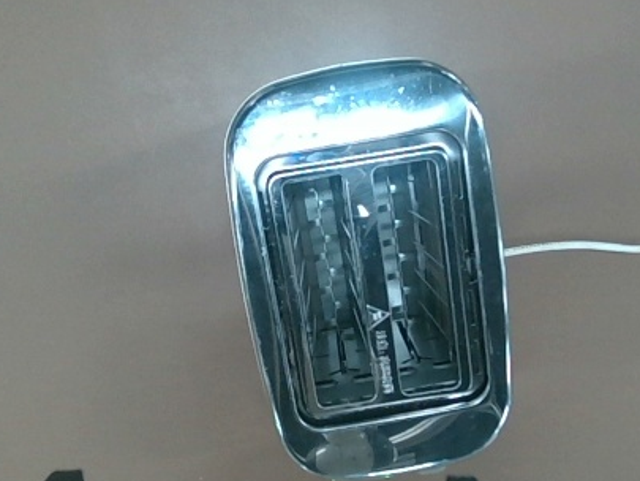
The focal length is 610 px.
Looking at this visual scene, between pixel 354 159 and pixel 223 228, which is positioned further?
pixel 223 228

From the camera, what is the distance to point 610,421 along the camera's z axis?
57.1 cm

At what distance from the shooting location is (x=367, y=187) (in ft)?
1.17

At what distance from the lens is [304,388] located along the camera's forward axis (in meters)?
0.37

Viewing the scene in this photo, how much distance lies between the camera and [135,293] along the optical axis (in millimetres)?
543

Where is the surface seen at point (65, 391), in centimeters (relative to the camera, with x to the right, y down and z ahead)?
(-23.5, 13.9, 55.4)

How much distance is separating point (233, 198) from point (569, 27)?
1.119ft

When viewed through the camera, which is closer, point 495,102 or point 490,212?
point 490,212

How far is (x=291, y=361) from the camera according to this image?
37.0cm

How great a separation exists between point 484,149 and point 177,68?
0.28m

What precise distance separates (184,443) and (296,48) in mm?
370

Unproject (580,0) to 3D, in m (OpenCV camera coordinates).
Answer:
(0.216, -0.198, 0.515)

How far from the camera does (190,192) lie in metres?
0.53

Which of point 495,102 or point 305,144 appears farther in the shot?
point 495,102

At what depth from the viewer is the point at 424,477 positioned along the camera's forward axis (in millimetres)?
577

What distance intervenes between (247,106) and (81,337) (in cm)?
31.0

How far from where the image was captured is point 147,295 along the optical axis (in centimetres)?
54.3
